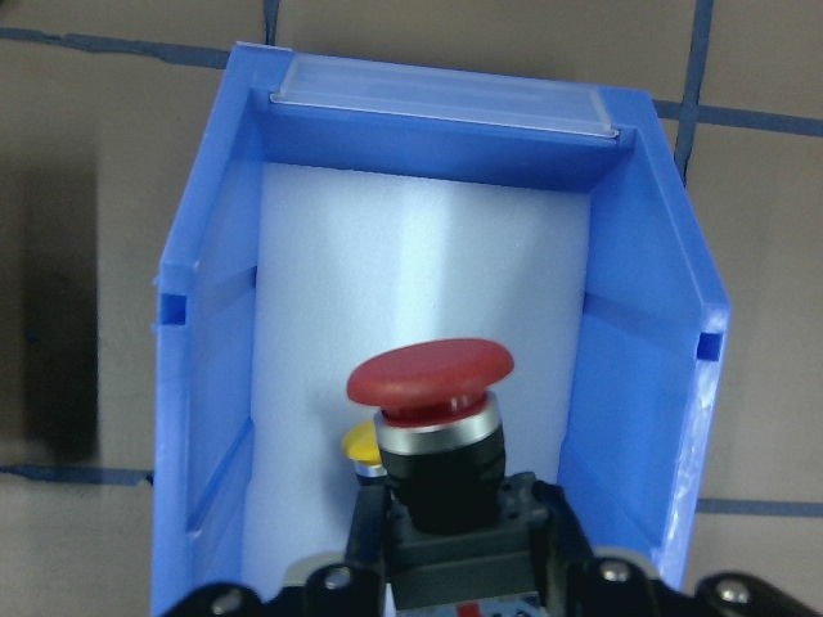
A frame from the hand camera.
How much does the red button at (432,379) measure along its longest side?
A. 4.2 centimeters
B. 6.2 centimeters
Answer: A. 4.2 centimeters
